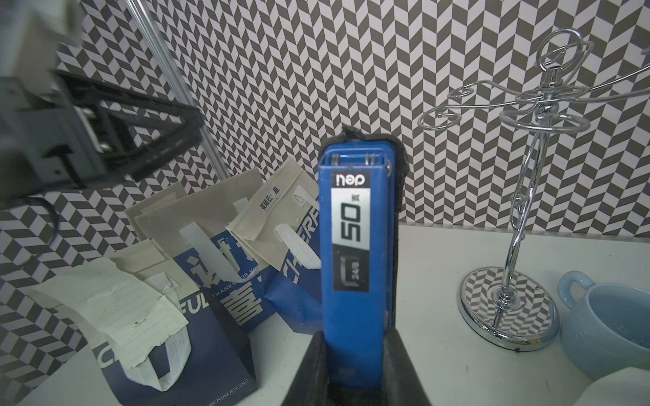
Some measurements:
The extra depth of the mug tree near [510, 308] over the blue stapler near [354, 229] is 29.9 cm.
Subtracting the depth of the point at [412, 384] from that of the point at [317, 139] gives 54.1 cm.
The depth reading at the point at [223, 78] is 61.5 cm.
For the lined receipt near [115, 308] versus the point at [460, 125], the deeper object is the point at [460, 125].
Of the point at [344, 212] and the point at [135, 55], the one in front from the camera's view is the point at [344, 212].
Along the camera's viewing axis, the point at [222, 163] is 80.0 cm out.
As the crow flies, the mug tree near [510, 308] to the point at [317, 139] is 52.5 cm.
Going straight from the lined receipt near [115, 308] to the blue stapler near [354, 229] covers 33.2 cm.
